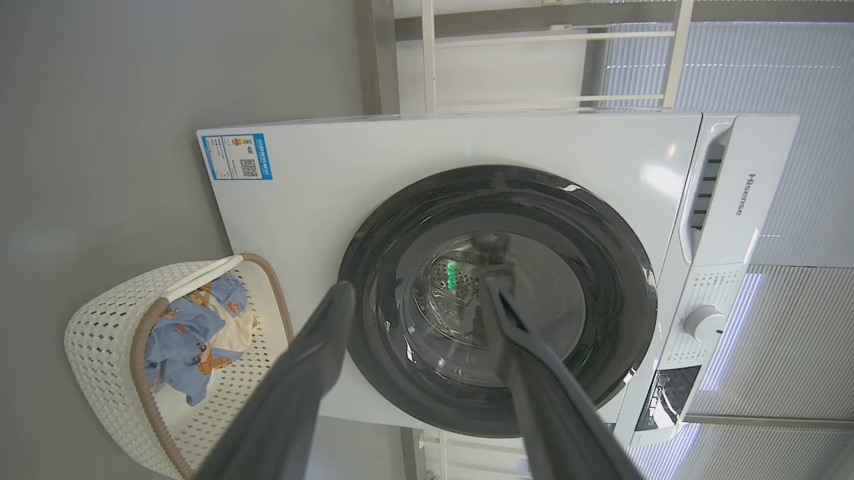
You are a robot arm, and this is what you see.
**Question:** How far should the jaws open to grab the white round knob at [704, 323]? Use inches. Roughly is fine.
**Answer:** about 2 inches

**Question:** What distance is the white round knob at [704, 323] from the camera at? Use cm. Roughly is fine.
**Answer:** about 45 centimetres

